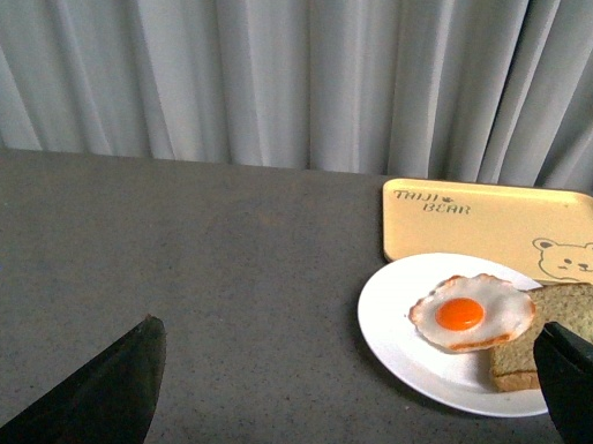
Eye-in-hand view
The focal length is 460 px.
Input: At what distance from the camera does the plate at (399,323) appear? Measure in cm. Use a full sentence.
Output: In this image, the depth of the plate at (399,323) is roughly 43.6 cm.
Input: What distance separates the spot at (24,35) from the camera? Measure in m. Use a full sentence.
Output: Measured from the camera, the spot at (24,35) is 0.704 m away.
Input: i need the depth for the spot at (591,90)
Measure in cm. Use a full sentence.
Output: From the viewpoint of this photo, the spot at (591,90) is 63.2 cm away.
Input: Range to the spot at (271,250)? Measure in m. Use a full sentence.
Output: The spot at (271,250) has a depth from the camera of 0.555 m.
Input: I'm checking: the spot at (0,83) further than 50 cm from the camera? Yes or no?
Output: Yes
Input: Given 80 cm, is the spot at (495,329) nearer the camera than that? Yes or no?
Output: Yes
